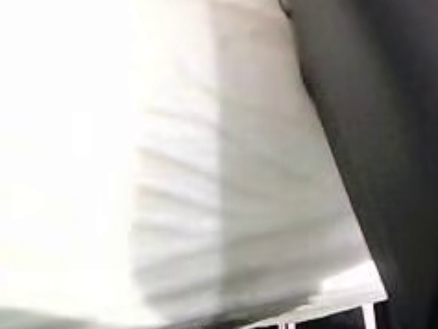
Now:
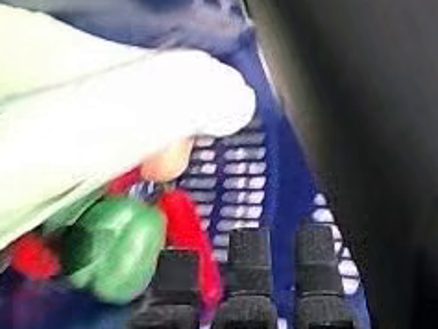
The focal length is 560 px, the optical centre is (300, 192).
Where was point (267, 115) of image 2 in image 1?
hidden
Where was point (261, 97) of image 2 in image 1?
hidden
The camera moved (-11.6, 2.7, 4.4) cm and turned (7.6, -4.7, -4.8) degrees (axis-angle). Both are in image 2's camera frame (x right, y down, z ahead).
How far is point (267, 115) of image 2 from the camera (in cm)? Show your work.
Same point in image 1: hidden, so can't triangulate
Depth ≈ 50.7 cm
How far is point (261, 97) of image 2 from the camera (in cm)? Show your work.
Same point in image 1: hidden, so can't triangulate
Depth ≈ 51.4 cm
